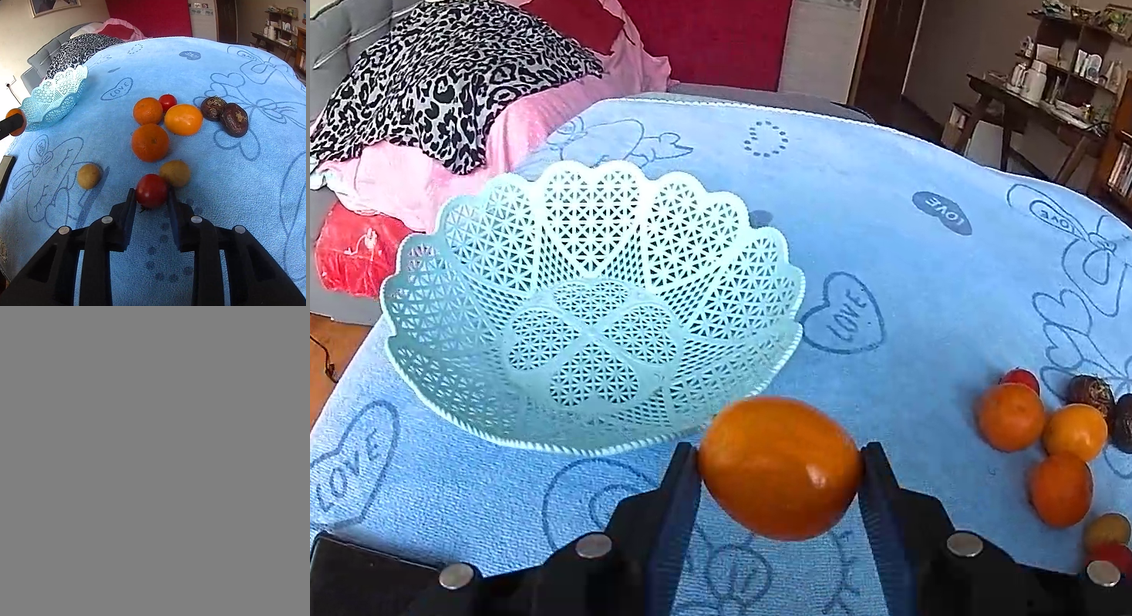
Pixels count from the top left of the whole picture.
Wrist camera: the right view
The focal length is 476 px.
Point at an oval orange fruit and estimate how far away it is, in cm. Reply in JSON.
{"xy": [781, 468], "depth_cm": 10.5}
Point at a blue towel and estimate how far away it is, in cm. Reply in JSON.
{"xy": [935, 311], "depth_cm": 33.3}
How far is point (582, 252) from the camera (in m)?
0.287
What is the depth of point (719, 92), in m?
2.183
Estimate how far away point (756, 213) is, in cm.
38.5
